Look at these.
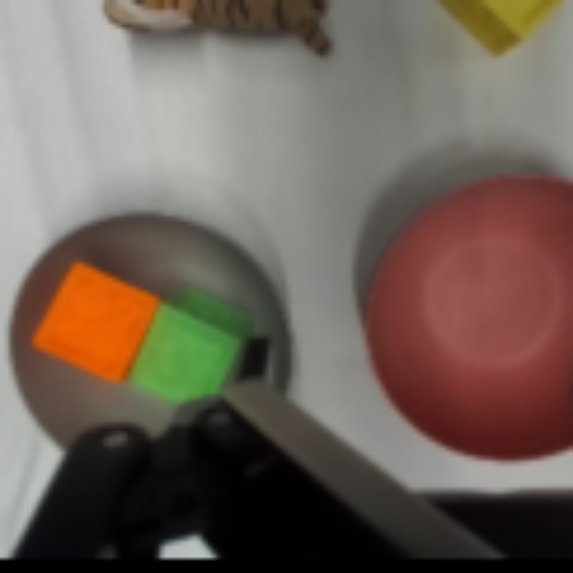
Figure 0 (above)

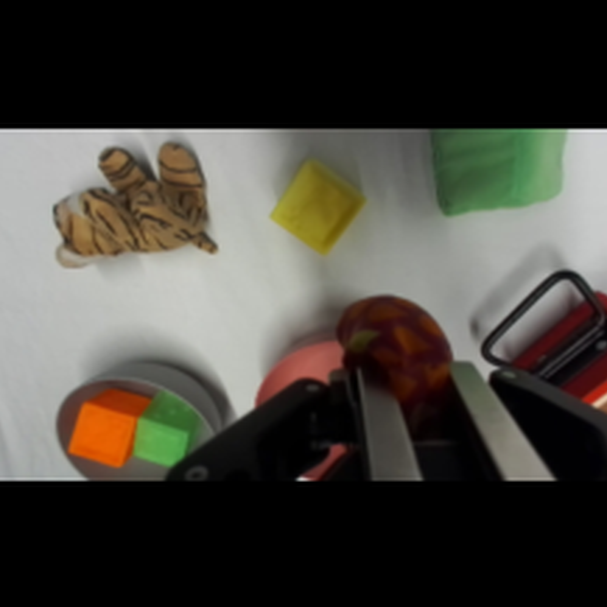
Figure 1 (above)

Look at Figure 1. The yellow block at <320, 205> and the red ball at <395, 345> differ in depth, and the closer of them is the red ball.
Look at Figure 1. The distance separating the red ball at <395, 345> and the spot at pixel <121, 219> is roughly 23.9 centimetres.
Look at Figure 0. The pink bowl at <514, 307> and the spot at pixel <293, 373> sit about 16.2 centimetres from each other.
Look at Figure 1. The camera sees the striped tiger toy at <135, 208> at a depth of 24.3 centimetres.
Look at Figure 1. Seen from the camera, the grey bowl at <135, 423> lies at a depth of 35.2 centimetres.
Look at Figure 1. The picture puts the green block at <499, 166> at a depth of 25.0 centimetres.
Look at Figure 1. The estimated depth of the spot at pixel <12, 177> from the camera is 32.9 centimetres.
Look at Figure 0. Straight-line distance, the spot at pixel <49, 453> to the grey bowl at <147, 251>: 18.0 centimetres.
